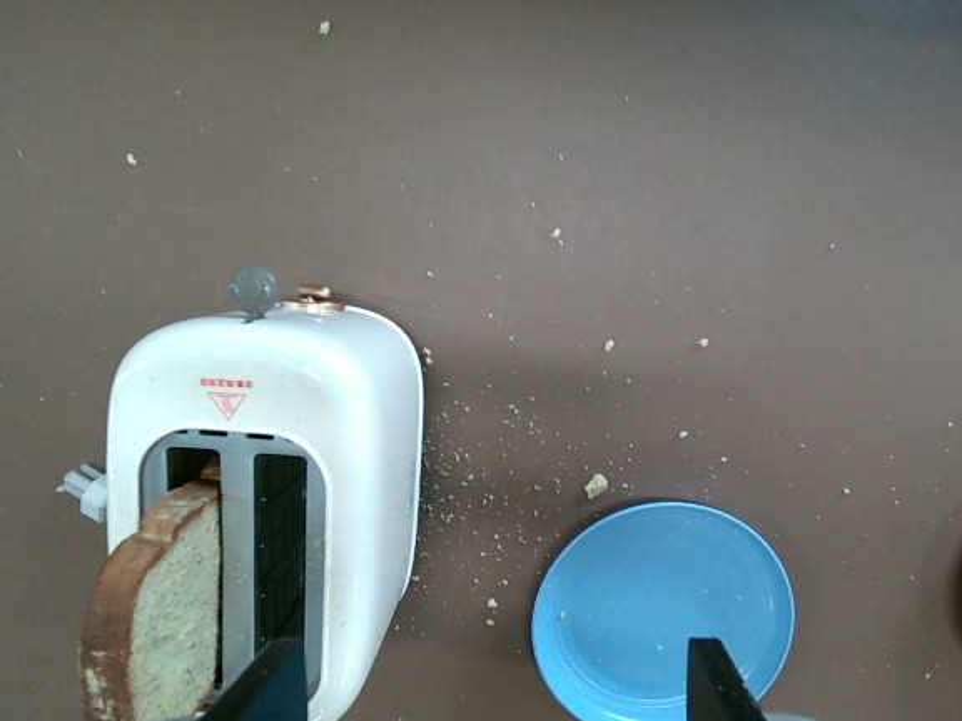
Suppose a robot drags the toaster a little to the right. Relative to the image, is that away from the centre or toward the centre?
toward the centre
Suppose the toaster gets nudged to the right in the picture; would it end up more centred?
yes
